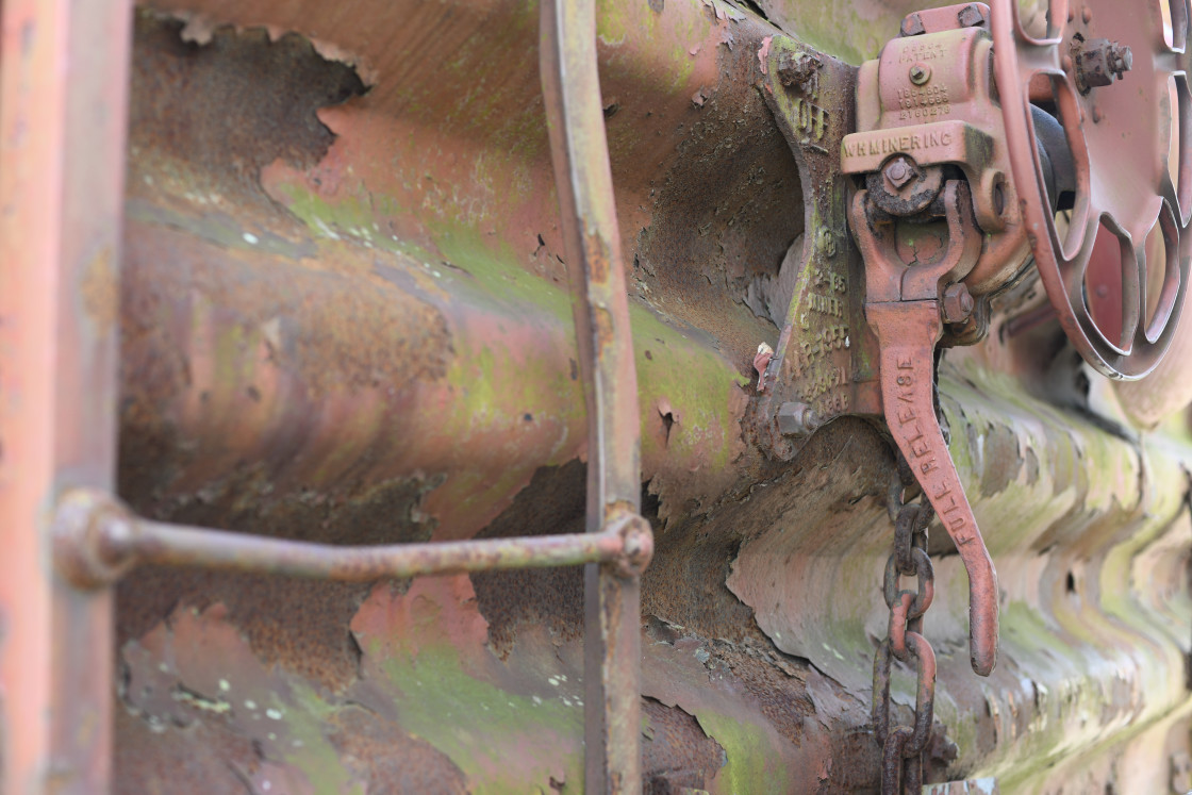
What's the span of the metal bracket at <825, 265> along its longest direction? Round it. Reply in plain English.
It's about 26cm long.
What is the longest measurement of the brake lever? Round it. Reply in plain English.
It's 31cm long.
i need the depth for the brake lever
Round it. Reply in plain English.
Roughly 112cm.
